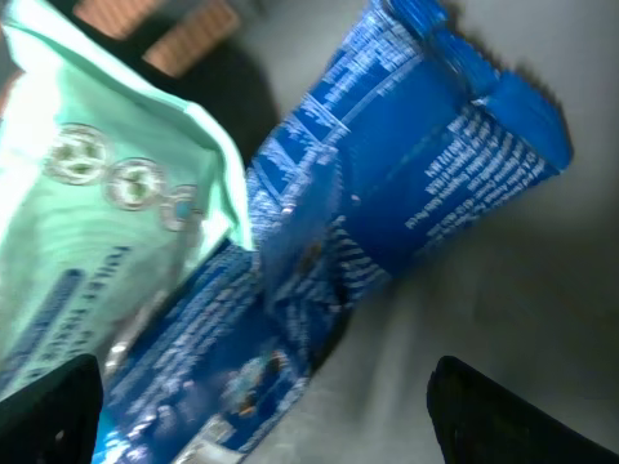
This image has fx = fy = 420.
> distance from fingertips to the blue packet?
7 cm
